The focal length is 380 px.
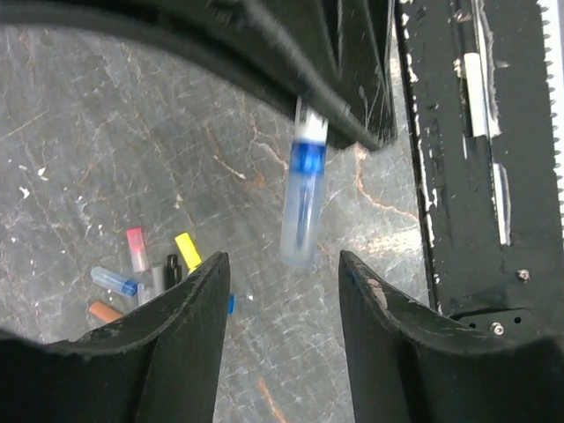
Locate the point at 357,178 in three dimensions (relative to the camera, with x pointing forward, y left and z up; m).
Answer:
(0.334, -0.066, 0.029)

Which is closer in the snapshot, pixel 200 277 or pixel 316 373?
pixel 200 277

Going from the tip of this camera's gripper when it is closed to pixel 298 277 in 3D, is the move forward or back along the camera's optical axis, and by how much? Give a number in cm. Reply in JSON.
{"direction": "forward", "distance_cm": 19.6}

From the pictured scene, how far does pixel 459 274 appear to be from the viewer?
33.7cm

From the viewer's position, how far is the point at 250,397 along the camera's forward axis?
36.0 cm

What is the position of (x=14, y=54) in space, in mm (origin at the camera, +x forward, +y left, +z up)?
(337, 236, 139)

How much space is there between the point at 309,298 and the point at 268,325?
4.6cm

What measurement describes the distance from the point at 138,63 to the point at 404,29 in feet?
0.757

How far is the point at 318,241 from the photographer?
0.341 metres

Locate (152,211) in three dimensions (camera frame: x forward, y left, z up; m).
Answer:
(0.346, 0.117, 0.000)

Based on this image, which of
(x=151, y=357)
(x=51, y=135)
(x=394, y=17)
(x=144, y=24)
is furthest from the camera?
(x=51, y=135)

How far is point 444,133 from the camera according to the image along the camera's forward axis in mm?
327

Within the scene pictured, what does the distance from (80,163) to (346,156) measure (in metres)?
0.238

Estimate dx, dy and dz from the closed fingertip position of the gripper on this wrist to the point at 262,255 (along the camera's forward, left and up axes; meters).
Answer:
(0.196, 0.018, -0.020)

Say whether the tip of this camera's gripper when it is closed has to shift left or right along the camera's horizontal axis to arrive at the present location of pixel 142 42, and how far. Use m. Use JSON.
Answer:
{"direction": "left", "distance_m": 0.039}

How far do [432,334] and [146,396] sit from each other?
52mm

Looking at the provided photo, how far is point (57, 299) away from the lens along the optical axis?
0.359 m

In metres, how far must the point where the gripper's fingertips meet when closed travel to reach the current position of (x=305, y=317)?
0.216

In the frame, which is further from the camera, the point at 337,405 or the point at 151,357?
the point at 337,405

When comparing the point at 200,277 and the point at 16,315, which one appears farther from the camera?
the point at 16,315

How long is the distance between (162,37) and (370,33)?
2.64 inches

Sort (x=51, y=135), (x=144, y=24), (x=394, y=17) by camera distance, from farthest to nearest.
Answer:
(x=51, y=135) → (x=394, y=17) → (x=144, y=24)

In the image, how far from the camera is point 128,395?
0.056m

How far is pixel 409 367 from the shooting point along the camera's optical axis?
6.2cm

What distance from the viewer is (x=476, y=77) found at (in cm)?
32.0

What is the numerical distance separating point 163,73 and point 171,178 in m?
0.091

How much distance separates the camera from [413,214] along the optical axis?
0.335 meters
